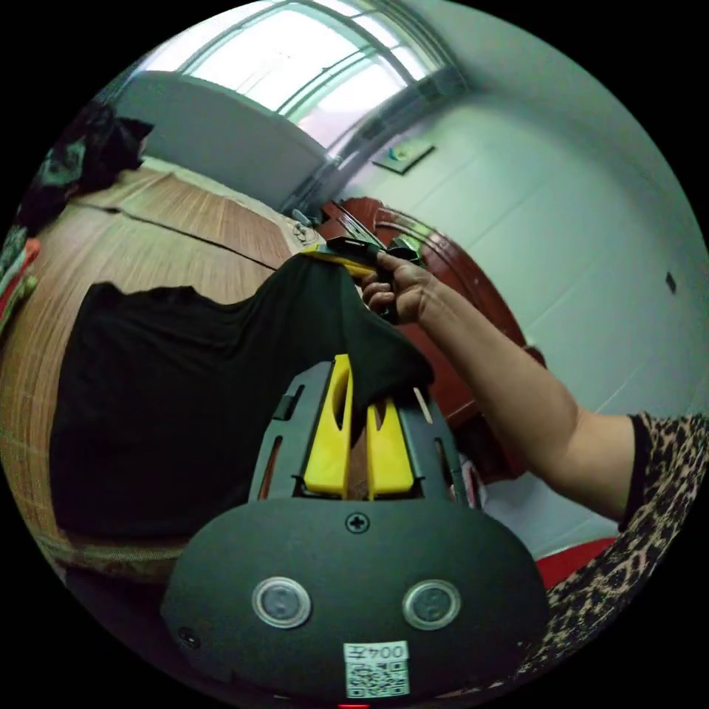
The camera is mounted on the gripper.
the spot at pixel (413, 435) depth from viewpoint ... 0.08 m.
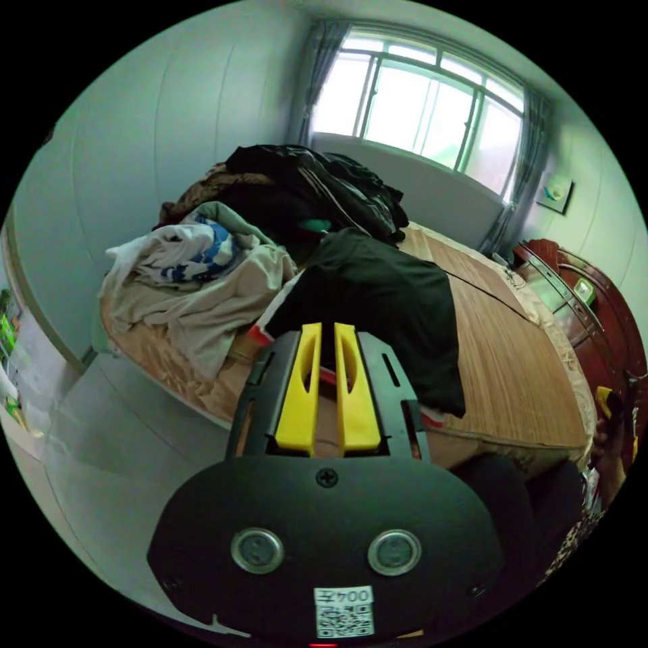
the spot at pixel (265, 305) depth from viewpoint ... 0.34 m.
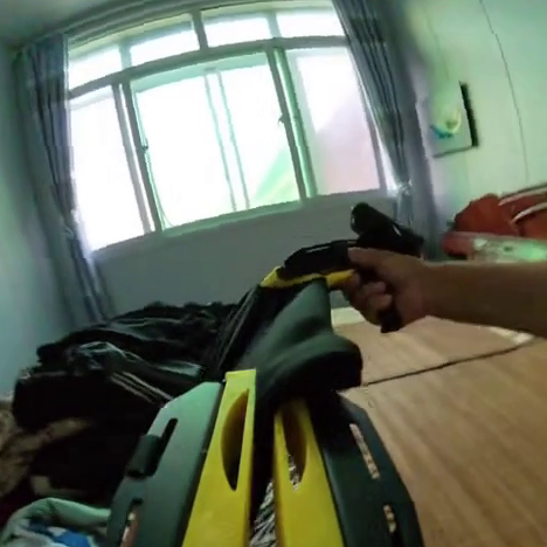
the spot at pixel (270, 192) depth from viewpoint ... 2.65 m.
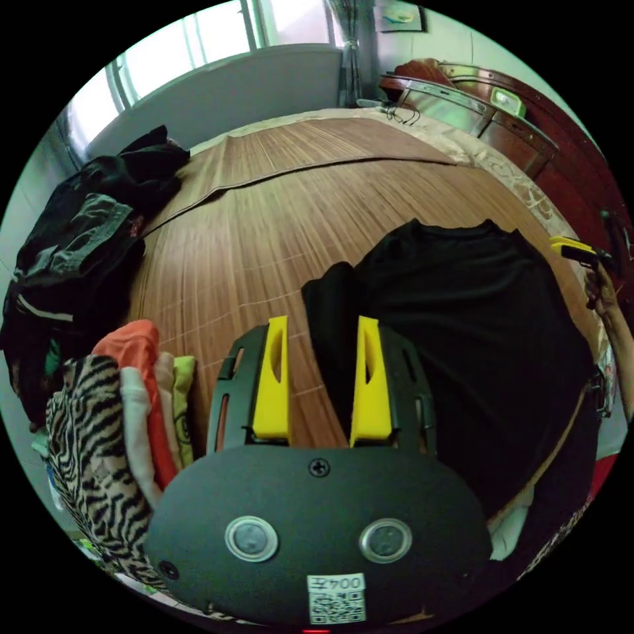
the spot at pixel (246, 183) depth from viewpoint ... 0.32 m.
